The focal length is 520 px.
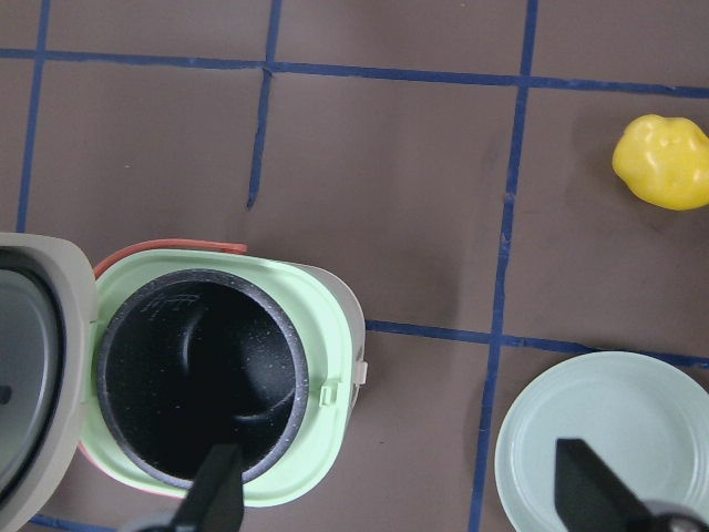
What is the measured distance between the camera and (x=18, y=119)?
535 mm

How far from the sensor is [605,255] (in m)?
0.466

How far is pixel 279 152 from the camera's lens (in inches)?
19.77

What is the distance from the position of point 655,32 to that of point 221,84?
0.407 meters

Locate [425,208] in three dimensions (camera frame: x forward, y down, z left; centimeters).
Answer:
(48.5, -5.4, -6.5)

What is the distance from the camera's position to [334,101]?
0.496 m

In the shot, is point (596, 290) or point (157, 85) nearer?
point (596, 290)

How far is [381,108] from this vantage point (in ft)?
1.609

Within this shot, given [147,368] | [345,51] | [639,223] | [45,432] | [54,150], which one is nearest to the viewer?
[45,432]

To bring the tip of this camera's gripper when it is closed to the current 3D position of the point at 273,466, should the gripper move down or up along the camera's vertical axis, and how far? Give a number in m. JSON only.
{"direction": "down", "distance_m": 0.066}

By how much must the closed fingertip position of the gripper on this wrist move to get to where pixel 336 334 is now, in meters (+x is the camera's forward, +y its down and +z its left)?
(0.160, -0.015, 0.025)

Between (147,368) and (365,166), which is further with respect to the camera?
(365,166)

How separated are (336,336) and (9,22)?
51.2cm

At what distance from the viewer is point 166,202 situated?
0.515m

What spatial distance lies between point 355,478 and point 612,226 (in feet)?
1.094

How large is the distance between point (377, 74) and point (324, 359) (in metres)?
0.299

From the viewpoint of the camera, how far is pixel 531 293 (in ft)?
1.553

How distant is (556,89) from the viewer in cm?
47.1

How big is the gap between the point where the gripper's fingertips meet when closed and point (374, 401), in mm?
336

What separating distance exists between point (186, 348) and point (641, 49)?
0.478 meters

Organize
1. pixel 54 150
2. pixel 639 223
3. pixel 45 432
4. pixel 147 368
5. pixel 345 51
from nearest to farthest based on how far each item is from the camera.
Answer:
1. pixel 45 432
2. pixel 147 368
3. pixel 639 223
4. pixel 345 51
5. pixel 54 150

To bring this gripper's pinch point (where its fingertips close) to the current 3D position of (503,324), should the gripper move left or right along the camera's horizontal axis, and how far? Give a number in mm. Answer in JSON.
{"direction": "right", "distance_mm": 124}

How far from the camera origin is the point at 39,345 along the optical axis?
0.296 m

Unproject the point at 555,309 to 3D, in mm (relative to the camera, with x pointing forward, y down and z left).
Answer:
(471, 40, -181)

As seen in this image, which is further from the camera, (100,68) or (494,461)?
(100,68)

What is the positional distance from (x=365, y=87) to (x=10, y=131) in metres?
0.374

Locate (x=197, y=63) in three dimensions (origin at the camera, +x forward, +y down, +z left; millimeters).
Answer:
(513, -201, 158)
